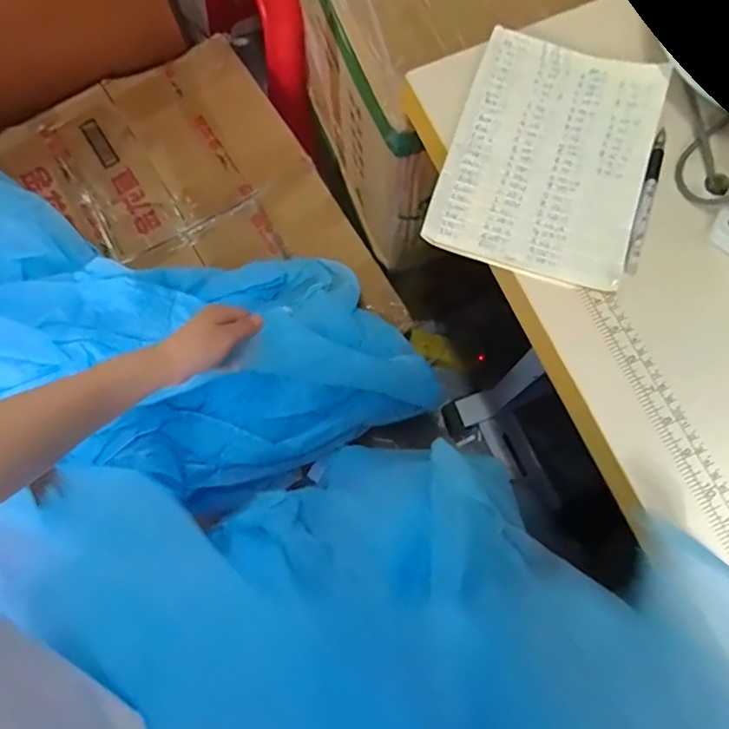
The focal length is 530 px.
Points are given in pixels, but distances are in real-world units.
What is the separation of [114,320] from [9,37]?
1.839ft

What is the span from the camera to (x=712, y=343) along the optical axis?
420 mm

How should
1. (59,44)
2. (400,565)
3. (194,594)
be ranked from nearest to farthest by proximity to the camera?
1. (194,594)
2. (400,565)
3. (59,44)

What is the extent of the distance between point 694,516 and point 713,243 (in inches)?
8.37

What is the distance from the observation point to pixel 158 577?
1.434 ft

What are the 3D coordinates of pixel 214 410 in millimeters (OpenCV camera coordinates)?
(-210, 65, 750)

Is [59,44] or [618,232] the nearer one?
[618,232]

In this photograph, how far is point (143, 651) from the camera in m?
0.406

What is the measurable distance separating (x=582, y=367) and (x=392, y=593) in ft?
0.814

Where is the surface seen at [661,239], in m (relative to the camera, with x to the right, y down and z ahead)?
(0.243, -0.103, 0.438)

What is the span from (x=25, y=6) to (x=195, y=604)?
935 mm

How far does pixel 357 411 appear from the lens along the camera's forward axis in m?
0.786

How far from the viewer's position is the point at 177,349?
0.527 metres

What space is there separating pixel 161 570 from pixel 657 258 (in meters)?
0.482

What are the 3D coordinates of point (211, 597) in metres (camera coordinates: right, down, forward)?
(-0.123, 0.188, 0.431)

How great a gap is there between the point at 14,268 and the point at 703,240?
2.658 feet

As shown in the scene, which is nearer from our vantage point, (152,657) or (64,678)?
(64,678)

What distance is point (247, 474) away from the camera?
2.515 ft

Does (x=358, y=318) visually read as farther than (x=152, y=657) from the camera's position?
Yes

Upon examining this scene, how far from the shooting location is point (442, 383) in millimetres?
1106

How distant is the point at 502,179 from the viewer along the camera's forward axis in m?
0.436

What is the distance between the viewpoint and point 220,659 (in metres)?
0.409

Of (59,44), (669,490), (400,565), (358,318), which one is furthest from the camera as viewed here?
(59,44)
